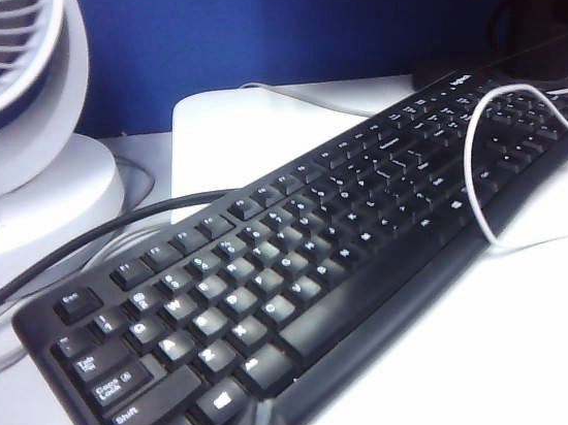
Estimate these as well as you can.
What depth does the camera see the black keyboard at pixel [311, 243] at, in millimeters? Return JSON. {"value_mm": 260}
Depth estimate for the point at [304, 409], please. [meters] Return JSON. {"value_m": 0.196}
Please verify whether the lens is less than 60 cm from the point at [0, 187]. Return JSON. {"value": true}
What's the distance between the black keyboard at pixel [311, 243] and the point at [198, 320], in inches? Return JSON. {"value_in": 2.9}
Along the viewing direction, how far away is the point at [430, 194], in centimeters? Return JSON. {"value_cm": 29.2}
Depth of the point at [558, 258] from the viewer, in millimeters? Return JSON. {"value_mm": 279}
